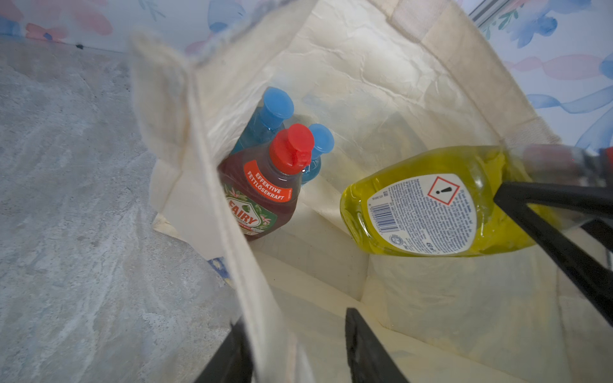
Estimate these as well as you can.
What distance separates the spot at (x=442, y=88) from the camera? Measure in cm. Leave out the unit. 20.9
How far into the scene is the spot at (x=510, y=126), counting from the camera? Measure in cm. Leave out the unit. 19.8
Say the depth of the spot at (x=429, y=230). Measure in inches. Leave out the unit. 7.0
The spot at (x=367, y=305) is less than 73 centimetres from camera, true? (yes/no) Yes
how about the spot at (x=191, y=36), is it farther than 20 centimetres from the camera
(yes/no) Yes
